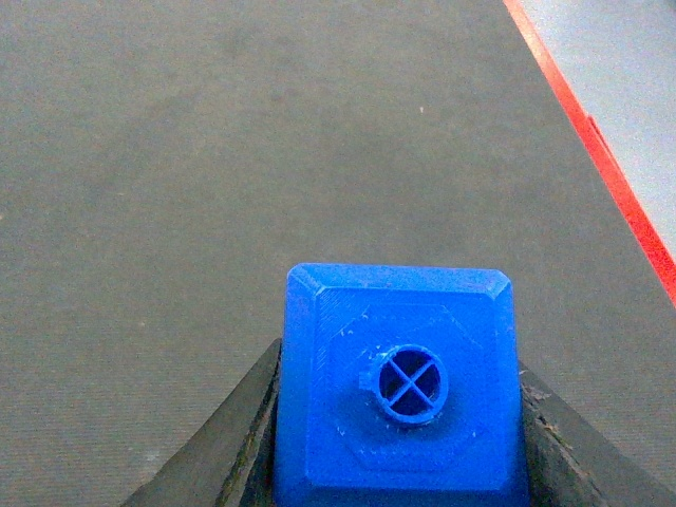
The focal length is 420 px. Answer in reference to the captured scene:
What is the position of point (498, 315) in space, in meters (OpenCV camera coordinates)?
(0.028, 0.010, 0.078)

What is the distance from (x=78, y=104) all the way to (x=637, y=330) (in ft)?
1.989

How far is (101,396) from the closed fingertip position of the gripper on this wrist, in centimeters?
27.0

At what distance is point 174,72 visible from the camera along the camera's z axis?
1.771 feet

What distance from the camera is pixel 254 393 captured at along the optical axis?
0.074 meters

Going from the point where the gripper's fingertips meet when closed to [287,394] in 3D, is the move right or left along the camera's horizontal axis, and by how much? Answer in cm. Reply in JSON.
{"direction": "left", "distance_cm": 1.9}

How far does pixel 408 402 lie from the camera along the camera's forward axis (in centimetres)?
7.0

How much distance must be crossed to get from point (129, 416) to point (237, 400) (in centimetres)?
26.1

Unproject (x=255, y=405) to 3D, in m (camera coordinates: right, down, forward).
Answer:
(-0.015, 0.024, 0.072)

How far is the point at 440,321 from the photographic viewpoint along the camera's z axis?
7.6 centimetres

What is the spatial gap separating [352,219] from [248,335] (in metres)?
0.151

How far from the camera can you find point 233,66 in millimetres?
556

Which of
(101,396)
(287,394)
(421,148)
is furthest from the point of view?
(421,148)

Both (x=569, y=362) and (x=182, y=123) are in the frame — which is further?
(x=182, y=123)

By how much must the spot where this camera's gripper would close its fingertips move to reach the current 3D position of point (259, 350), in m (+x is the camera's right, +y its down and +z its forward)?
(-0.075, 0.044, 0.218)

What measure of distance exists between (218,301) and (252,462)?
0.285 meters

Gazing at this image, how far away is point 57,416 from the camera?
0.282 m

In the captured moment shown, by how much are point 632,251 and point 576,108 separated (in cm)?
21.8

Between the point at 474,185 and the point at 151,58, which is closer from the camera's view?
the point at 474,185

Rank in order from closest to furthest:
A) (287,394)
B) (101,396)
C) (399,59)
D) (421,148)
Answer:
(287,394), (101,396), (421,148), (399,59)

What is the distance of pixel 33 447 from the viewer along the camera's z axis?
0.270 metres

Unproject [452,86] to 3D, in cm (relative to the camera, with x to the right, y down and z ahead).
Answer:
(14.3, -23.6, 56.4)

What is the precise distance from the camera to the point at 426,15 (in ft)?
2.225

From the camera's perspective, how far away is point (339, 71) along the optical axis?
1.827 ft

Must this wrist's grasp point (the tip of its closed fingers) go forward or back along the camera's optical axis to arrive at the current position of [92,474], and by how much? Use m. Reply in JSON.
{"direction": "forward", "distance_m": 0.162}

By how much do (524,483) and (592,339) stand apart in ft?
1.063

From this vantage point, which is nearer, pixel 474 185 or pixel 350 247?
pixel 350 247
